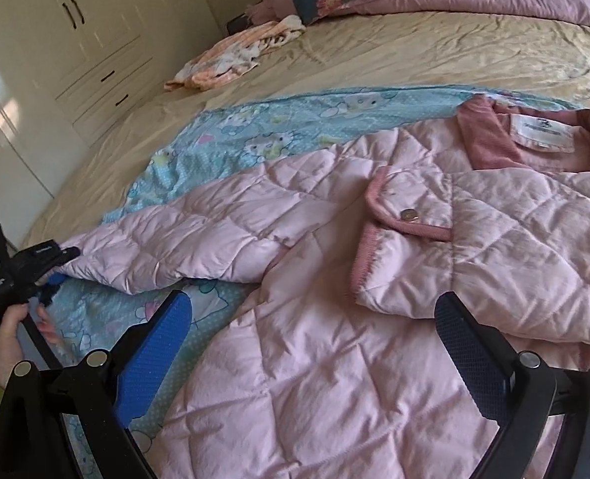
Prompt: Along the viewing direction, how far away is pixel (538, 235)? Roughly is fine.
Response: 18 cm

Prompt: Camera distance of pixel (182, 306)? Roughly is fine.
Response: 11 cm

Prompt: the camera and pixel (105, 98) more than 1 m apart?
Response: yes

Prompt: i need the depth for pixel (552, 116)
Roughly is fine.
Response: 27 cm

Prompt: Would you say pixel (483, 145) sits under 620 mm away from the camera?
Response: yes

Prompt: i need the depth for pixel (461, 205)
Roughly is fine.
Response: 23 cm

